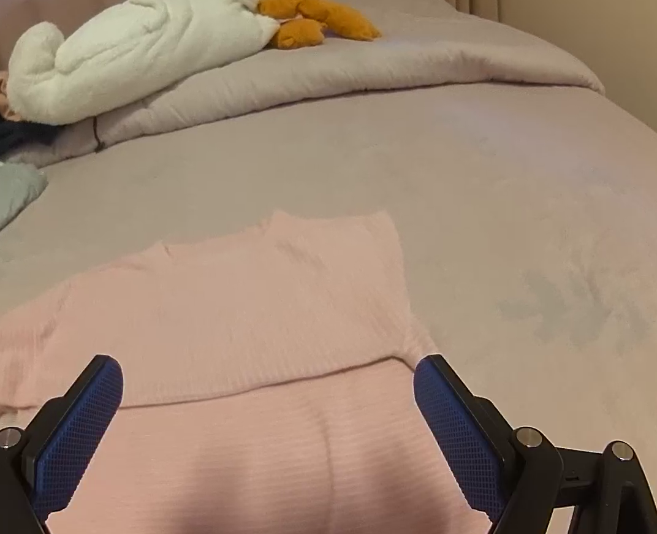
- quick q: the point at (70, 144) under 1200 millimeters from the cam?
- yes
- Tell me the distance from the viewpoint to the point at (167, 0). Tell me briefly.
- The camera is 517 millimeters from the point at (167, 0).
- I want to know how far the point at (165, 263) is from the camera. Tell me briefly.
- Around 349 millimeters.
- which is nearer, the point at (144, 466) or the point at (514, 352)
Tell me briefly.
- The point at (144, 466) is nearer.
